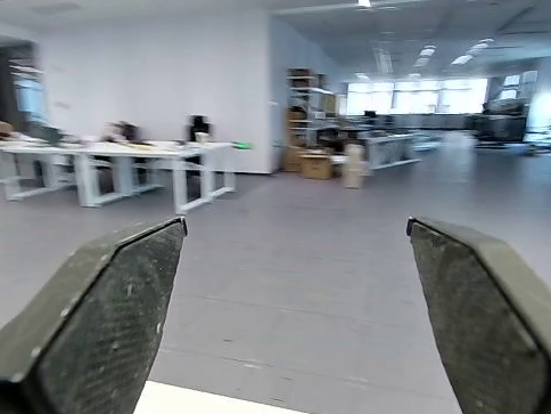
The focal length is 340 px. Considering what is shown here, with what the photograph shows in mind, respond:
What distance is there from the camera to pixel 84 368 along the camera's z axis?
62 millimetres

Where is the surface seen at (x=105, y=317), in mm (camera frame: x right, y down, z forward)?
(-31, 20, 66)

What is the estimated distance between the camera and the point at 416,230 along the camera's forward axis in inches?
3.84

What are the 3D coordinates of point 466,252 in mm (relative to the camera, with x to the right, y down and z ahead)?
(38, 9, 67)

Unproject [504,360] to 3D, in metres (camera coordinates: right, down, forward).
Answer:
(0.046, 0.031, 0.066)

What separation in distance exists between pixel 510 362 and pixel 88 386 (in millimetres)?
79

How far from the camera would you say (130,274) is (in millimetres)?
73

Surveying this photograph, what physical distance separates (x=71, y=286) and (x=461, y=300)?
7.6 cm

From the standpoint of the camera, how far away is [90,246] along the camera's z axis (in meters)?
0.074

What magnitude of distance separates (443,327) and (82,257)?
8.4 centimetres

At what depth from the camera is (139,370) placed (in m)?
0.082

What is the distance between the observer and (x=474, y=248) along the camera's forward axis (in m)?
0.065

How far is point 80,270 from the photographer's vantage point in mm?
66

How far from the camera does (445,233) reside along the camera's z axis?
77mm

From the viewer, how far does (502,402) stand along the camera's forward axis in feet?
0.230
